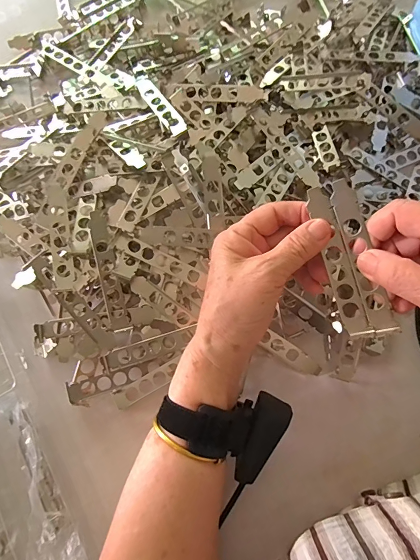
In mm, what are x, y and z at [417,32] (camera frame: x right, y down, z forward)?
(254, -303, 423)

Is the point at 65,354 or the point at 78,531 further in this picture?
the point at 65,354

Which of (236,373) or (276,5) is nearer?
(236,373)

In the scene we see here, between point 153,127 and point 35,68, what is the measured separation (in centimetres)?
20.1

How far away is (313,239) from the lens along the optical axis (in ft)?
0.858

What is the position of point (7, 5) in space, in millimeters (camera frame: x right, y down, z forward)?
(-299, -406, 509)

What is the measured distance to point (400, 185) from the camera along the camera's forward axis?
15.63 inches

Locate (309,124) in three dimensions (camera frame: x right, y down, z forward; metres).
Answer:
(0.114, -0.180, 0.398)

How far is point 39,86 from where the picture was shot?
0.460m

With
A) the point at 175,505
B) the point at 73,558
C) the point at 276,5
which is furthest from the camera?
the point at 276,5

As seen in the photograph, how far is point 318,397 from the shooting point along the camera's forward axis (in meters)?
0.346

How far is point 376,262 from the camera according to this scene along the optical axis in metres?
0.249

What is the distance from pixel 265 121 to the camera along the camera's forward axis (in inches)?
15.49

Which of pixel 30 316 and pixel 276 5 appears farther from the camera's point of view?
pixel 276 5

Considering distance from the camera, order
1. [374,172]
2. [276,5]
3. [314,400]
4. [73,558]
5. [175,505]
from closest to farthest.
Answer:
1. [175,505]
2. [73,558]
3. [314,400]
4. [374,172]
5. [276,5]

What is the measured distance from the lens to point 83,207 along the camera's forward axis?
0.361 metres

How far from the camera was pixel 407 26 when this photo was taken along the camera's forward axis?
438mm

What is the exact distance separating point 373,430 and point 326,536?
5.94 inches

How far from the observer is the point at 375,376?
1.159ft

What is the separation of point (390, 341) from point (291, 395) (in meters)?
0.118

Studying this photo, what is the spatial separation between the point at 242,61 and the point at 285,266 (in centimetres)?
31.8

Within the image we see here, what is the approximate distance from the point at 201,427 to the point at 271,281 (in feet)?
0.395

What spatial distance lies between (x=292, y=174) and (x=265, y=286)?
0.585ft
